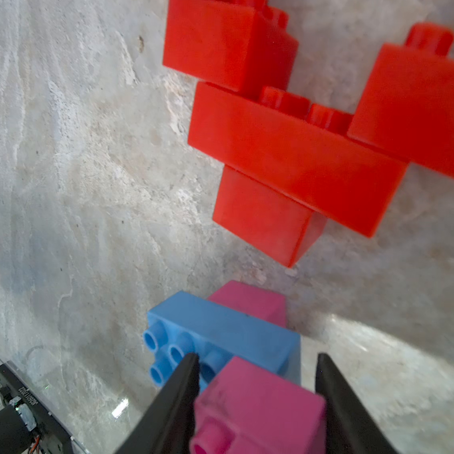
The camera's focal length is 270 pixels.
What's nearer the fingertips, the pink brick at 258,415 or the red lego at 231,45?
The pink brick.
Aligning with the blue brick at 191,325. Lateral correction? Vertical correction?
Left: 1.1 in, up: 0.3 in.
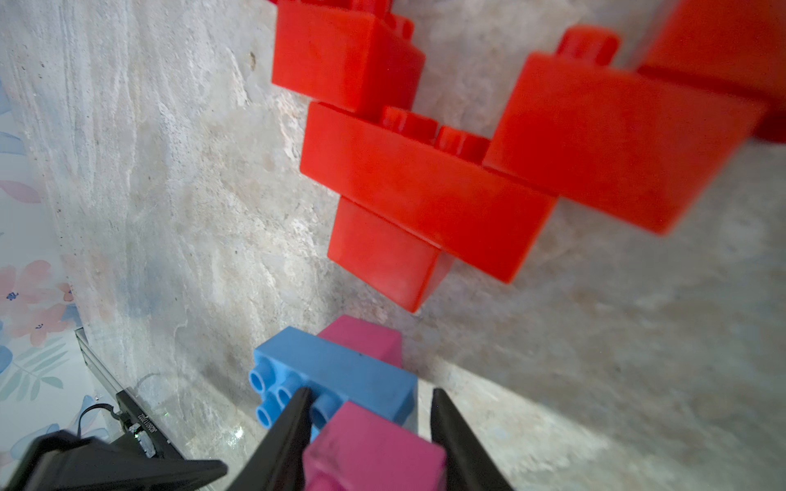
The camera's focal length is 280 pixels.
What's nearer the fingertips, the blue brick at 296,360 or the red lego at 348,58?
The blue brick.
